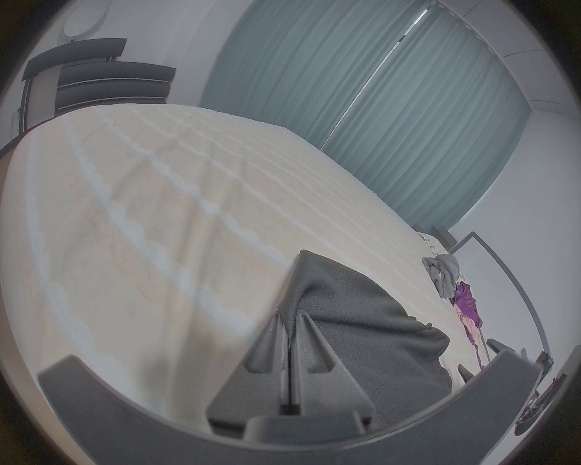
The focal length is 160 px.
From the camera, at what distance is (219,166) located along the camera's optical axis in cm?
20.7

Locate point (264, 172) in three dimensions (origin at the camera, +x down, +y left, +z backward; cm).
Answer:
(-11.1, 4.7, -27.4)

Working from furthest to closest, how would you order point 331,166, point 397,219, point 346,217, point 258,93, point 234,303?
point 258,93, point 397,219, point 331,166, point 346,217, point 234,303

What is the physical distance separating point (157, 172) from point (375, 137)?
159.7 cm

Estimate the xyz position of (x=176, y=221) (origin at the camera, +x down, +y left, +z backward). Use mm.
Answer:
(-10, 97, -116)

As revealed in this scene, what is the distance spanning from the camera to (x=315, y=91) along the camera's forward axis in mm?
1106

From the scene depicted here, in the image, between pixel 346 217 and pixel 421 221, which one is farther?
pixel 421 221

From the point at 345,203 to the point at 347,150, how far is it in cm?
119.3

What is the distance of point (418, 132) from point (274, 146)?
147.1 centimetres

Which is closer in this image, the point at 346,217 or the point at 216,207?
the point at 216,207

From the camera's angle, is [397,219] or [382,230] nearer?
[382,230]

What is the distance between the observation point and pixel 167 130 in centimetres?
20.3

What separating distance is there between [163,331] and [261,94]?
6.115 feet

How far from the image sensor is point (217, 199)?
16.2 centimetres

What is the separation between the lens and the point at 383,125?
1095 mm

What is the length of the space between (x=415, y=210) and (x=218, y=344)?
1907mm

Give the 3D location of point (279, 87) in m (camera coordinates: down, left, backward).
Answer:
(-1.381, 0.097, -1.162)

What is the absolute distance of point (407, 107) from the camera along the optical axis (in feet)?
3.05

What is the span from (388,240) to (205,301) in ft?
1.56

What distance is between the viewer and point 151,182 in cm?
12.3

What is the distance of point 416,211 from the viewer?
4.505 ft

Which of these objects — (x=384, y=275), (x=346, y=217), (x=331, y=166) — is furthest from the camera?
(x=331, y=166)

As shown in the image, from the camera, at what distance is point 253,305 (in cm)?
10.8
